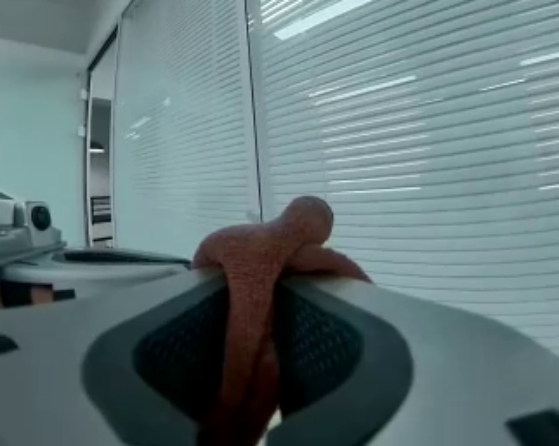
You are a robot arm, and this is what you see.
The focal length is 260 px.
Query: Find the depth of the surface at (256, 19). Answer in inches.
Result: 20.1
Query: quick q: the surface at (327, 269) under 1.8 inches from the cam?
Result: No
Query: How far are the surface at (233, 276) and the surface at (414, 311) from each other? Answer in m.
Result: 0.059
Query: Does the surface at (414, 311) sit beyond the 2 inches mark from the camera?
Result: Yes
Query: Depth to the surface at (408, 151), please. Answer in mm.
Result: 405
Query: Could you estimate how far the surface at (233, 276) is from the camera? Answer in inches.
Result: 3.8
